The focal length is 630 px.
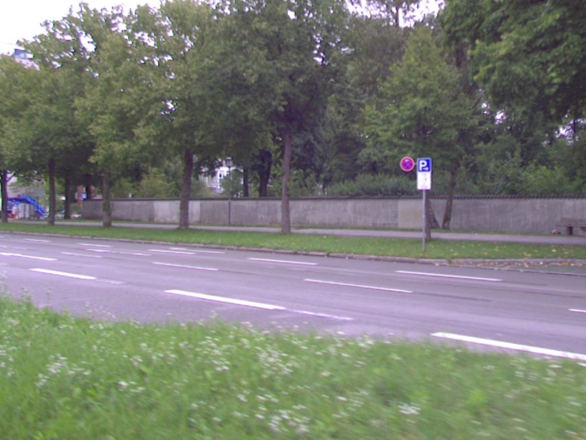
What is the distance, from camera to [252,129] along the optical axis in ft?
103

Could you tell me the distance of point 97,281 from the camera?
1355 centimetres

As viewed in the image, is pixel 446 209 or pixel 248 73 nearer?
pixel 248 73

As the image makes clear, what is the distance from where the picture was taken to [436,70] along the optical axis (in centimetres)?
2208

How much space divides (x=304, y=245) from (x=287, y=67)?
7.45 m

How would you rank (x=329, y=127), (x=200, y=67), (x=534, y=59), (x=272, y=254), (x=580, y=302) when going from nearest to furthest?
1. (x=580, y=302)
2. (x=534, y=59)
3. (x=272, y=254)
4. (x=200, y=67)
5. (x=329, y=127)

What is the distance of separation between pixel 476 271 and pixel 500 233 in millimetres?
12240

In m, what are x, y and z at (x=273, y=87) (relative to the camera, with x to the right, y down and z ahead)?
(-0.87, -5.91, 28.92)

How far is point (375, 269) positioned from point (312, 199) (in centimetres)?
2584

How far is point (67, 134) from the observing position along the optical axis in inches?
1455

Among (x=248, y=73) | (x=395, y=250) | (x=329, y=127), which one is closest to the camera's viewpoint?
(x=395, y=250)

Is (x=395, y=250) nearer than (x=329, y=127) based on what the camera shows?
Yes

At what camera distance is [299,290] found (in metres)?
11.6

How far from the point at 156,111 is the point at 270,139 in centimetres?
749

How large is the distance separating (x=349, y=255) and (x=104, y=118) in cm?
1685

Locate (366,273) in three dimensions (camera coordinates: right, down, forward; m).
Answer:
(1.83, 1.27, 15.27)

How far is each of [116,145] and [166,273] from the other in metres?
22.9

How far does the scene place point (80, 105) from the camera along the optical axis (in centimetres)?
3417

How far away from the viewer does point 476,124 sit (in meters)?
22.6

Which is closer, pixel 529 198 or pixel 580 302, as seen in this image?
pixel 580 302

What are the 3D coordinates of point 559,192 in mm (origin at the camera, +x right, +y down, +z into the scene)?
(13915, -1358, 31342)

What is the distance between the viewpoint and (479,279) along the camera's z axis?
13.8 m

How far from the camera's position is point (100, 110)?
110 feet
